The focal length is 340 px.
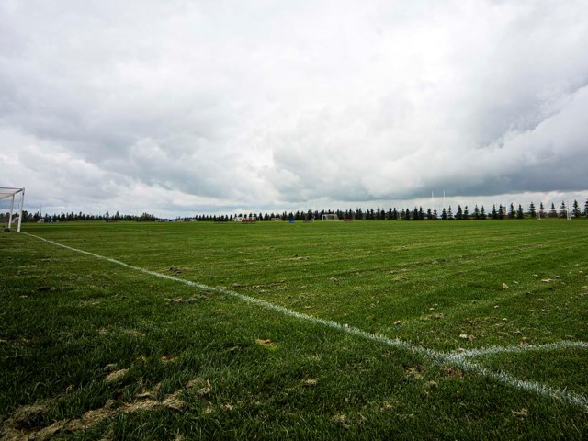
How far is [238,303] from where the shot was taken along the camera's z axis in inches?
261

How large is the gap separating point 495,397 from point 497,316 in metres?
2.82

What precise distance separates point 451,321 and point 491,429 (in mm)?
2803

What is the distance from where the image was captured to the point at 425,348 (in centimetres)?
416

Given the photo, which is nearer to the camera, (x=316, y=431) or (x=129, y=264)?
(x=316, y=431)

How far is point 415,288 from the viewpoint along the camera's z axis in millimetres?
7569

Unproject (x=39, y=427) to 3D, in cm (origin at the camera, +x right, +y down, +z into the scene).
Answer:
(-193, 158, 289)

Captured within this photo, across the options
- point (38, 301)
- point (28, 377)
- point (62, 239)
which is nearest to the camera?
point (28, 377)

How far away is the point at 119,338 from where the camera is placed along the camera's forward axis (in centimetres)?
468

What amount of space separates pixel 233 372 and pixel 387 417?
1.63 m

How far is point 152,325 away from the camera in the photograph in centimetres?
523

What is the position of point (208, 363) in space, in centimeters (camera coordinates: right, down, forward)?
(-91, 156, 393)

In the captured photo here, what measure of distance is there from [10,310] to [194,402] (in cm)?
455

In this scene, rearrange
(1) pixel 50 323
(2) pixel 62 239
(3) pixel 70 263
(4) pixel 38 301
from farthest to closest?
(2) pixel 62 239 → (3) pixel 70 263 → (4) pixel 38 301 → (1) pixel 50 323

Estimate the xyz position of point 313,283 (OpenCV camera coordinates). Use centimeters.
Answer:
(53, 154, 845)

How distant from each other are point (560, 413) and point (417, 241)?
62.4 feet

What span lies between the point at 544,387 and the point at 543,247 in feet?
51.8

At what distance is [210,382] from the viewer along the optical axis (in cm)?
350

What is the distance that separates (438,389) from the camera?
319 cm

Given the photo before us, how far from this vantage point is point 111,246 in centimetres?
1958

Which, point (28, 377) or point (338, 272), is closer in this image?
point (28, 377)

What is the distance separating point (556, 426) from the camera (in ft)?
8.39

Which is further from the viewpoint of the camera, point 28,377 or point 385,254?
point 385,254
